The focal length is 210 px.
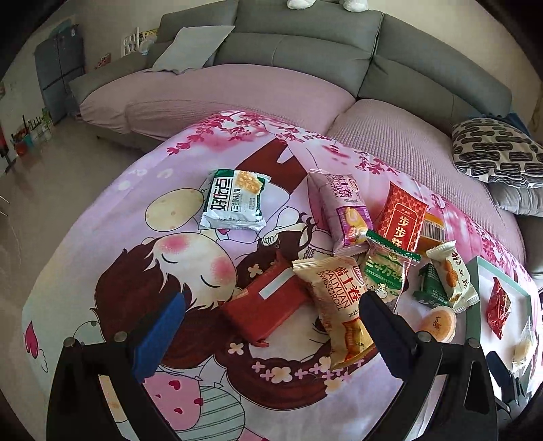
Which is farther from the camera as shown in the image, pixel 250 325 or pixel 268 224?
pixel 268 224

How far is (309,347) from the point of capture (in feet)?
0.519

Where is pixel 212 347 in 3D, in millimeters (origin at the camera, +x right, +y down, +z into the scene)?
(-48, 95, 150)

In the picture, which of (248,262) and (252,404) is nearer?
(252,404)

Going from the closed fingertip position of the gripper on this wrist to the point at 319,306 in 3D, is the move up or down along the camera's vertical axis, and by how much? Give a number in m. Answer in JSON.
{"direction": "down", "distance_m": 0.024}

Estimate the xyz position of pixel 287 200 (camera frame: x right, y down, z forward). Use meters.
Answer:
(0.019, -0.037, 0.232)

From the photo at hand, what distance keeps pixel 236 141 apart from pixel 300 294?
9.51 inches

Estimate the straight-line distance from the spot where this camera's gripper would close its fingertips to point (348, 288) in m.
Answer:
0.059

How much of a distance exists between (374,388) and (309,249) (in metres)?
0.156

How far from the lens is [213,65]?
822 mm

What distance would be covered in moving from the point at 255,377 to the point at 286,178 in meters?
0.218

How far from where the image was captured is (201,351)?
0.480ft

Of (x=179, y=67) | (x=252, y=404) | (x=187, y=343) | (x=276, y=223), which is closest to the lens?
(x=252, y=404)

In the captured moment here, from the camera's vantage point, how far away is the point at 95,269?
0.531ft

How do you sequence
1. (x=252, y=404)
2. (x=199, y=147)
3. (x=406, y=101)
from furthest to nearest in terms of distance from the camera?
(x=406, y=101) > (x=199, y=147) > (x=252, y=404)

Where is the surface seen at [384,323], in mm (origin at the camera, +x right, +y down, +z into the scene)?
(51, 40, 78)

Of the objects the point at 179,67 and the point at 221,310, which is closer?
the point at 221,310

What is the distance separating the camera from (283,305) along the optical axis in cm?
15.8

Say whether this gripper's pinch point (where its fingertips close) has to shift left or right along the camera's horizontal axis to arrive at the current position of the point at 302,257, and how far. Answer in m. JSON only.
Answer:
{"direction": "right", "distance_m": 0.032}

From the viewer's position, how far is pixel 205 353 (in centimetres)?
14.6

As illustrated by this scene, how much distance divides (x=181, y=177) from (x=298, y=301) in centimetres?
20.0

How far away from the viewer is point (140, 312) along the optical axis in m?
0.151

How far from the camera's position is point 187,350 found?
144 mm

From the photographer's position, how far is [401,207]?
202 millimetres

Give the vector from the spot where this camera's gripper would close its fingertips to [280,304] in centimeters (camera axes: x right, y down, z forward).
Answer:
(0.8, 2.2, 2.8)

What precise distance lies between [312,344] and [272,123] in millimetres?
359

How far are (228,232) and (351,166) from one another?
219 millimetres
